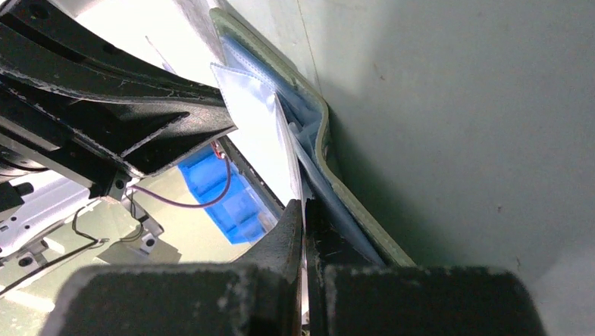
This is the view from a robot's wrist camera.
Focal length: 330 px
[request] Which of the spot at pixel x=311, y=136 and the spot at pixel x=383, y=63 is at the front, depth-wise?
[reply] The spot at pixel x=383, y=63
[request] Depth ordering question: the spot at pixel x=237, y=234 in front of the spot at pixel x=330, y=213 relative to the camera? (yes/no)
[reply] No
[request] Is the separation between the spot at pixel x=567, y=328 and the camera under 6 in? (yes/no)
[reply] Yes
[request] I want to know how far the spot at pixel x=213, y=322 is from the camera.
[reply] 1.2 in
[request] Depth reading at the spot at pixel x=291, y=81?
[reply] 4.2 in
